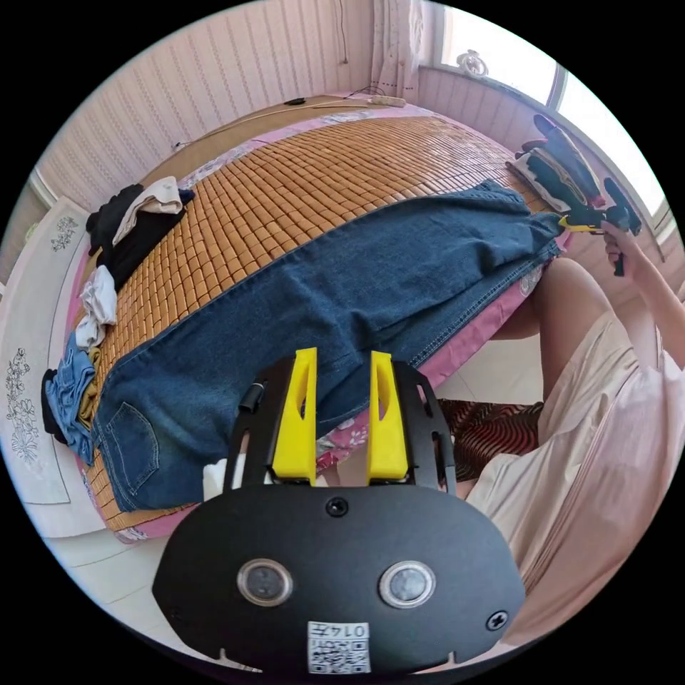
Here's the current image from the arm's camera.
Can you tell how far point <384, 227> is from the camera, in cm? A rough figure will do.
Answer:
28 centimetres
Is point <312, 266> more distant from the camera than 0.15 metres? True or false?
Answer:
True
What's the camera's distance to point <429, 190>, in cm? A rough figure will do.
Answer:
32 centimetres
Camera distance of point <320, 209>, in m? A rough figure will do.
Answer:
0.31 metres
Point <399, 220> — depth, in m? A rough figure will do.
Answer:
0.29 metres
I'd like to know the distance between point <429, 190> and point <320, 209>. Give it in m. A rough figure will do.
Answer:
0.23 metres
